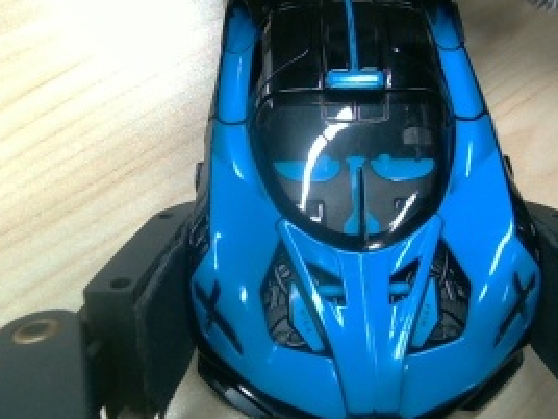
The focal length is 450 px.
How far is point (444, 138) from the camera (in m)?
0.086
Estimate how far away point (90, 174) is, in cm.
12.4
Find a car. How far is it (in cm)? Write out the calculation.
Location: (363, 261)
Opposite edges: (198, 188), (533, 227)
Apparent size = √((533 − 198)² + (227 − 188)²) = 337 px
Real size ≈ 6.1 cm
Depth = focal length × real size / apparent size = 450 × 6.1 / 337 = 8.1 cm
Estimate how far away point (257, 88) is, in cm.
9.1
